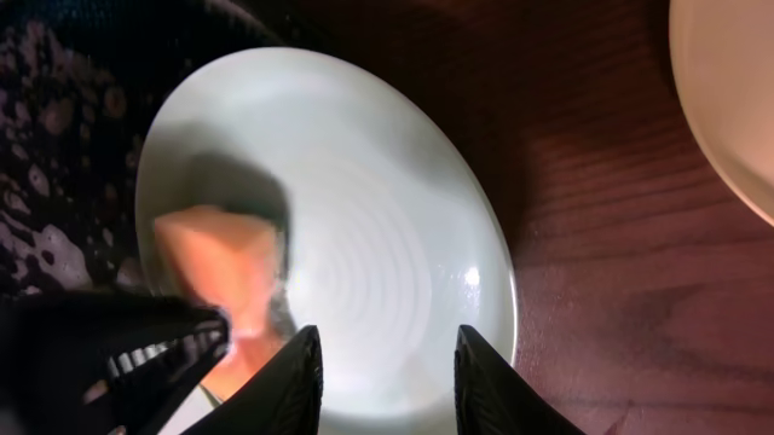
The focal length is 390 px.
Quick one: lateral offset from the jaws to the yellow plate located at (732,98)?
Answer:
11.6 cm right
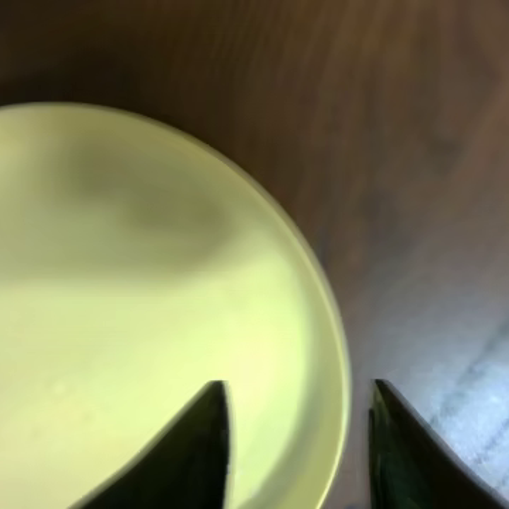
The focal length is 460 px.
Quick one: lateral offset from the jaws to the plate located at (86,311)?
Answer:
7.5 cm left
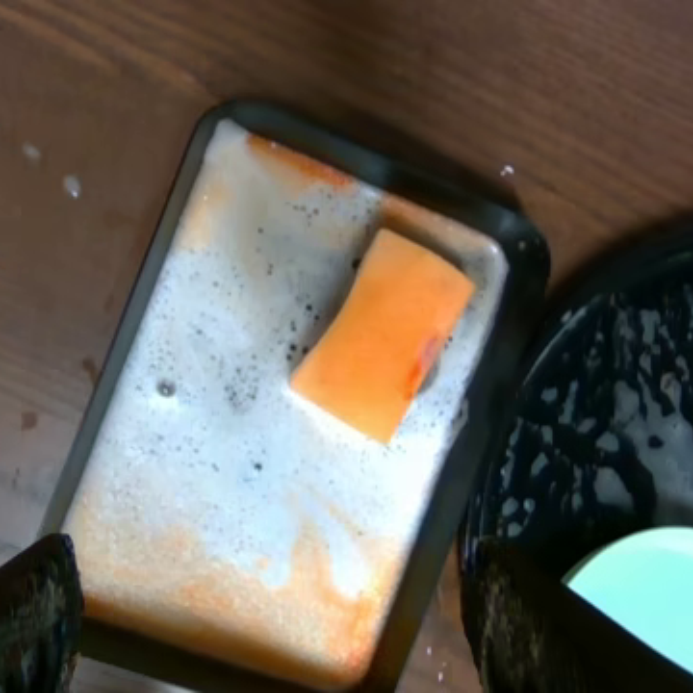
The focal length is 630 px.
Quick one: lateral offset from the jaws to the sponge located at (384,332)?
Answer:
5.5 cm right
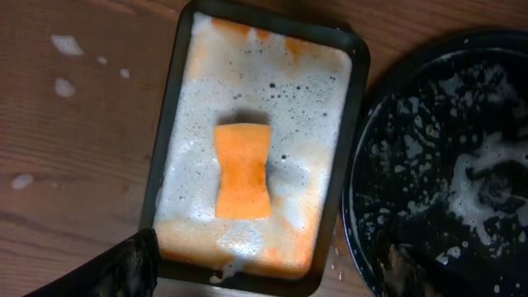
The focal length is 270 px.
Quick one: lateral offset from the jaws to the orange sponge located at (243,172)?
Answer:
2.1 cm left
